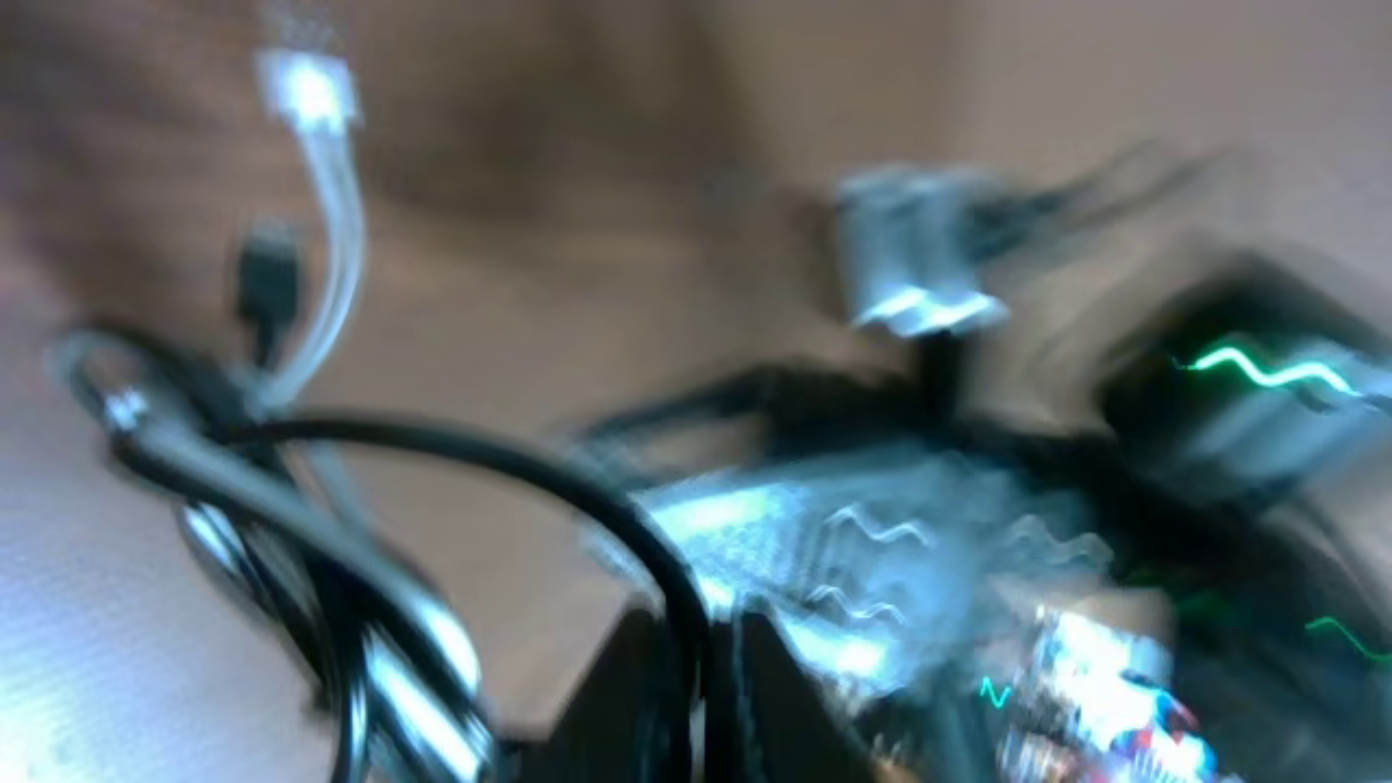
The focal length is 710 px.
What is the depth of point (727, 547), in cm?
17.2
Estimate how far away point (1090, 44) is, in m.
0.729
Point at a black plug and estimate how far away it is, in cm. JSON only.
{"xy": [268, 259], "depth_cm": 23.0}
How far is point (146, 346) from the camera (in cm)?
20.6
